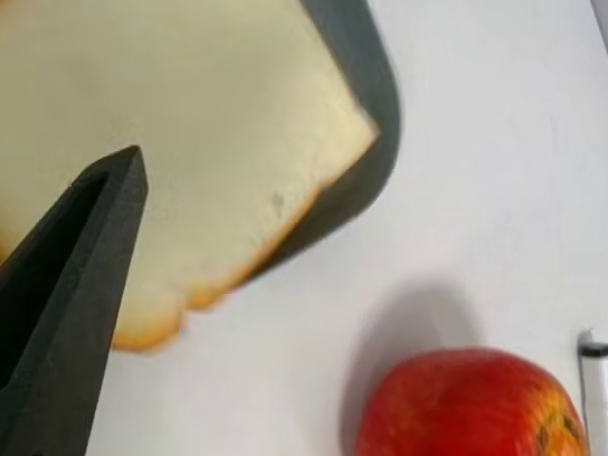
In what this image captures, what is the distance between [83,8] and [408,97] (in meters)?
0.163

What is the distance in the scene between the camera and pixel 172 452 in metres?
0.243

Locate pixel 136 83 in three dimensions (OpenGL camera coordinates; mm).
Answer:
(-45, 39, -197)

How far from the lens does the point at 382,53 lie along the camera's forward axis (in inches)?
10.93

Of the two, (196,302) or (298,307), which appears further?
(298,307)

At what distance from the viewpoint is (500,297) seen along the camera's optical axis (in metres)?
0.344

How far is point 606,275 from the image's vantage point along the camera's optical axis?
39.9 centimetres

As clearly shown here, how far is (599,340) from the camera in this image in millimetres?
390

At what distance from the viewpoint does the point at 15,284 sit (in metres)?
0.089

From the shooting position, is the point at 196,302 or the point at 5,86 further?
the point at 196,302

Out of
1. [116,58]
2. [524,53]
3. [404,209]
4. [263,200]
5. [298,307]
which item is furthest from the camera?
[524,53]

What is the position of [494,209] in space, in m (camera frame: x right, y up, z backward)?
(0.092, 0.009, -0.345)

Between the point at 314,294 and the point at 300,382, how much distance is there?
0.033m

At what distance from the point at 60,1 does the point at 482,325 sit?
0.233 meters

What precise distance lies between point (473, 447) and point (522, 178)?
162 millimetres

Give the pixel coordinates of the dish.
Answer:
(339, 5)

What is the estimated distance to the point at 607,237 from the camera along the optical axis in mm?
401

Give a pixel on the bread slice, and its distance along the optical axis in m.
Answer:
(142, 96), 0.198 m

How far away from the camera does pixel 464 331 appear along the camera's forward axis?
32.8cm
